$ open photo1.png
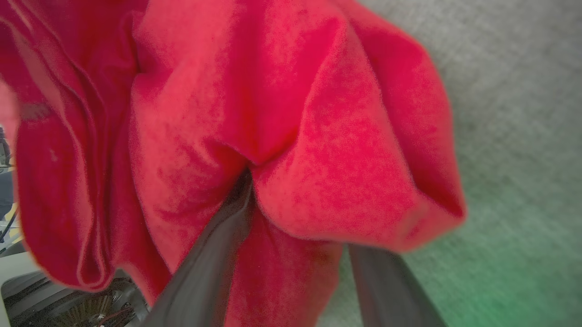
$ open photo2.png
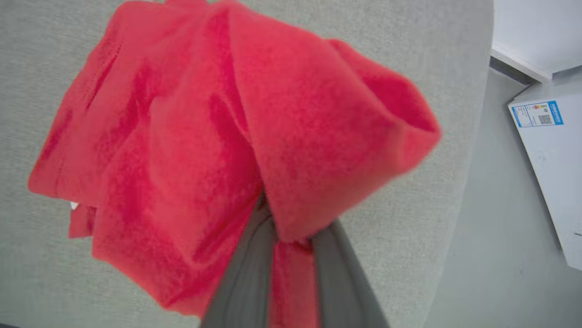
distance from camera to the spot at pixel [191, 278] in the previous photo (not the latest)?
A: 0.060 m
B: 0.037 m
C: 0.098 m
A
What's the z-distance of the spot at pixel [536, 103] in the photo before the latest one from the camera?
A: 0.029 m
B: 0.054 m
B
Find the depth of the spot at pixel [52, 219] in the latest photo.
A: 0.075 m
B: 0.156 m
B
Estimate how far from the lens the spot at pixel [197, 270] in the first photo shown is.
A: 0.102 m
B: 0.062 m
B
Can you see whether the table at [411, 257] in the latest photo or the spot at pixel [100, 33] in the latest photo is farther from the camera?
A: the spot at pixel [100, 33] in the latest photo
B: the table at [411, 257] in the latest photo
B
